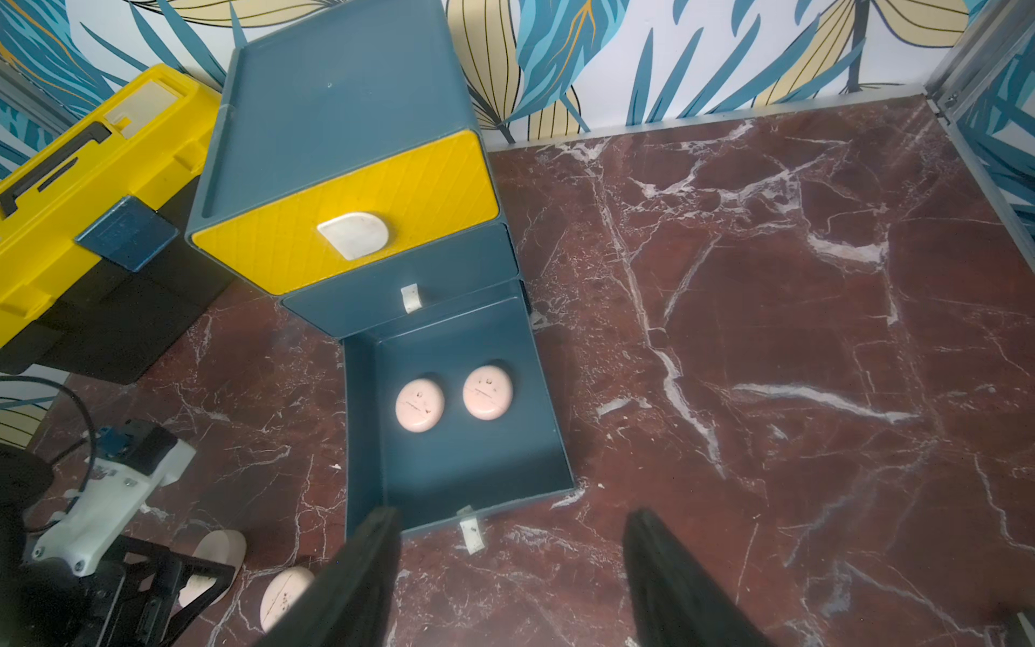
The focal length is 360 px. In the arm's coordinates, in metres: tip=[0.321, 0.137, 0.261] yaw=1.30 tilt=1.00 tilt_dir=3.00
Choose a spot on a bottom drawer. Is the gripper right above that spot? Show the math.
Bottom drawer: pixel (490, 466)
Spot straight below the gripper: (569, 538)
Offset right in the image: about -0.069 m
Offset up in the image: about 0.055 m
Image right, in the arm's axes = (cos(yaw), sin(yaw)) = (cos(1.30), sin(1.30)) = (0.267, 0.964)
Image up, in the arm's axes = (-sin(yaw), cos(yaw)) = (-0.964, 0.267)
Move = offset right * image right + offset up * image up = -0.069 * (0.267, 0.964) + 0.055 * (-0.964, 0.267) = (-0.071, -0.052) m
Target = tip + move = (0.321, 0.137) + (-0.071, -0.052) = (0.250, 0.085) m
Distance to move = sqrt((-0.071)^2 + (-0.052)^2) = 0.088 m
Lined up (within 0.02 m)? 0.088 >= 0.02, so no
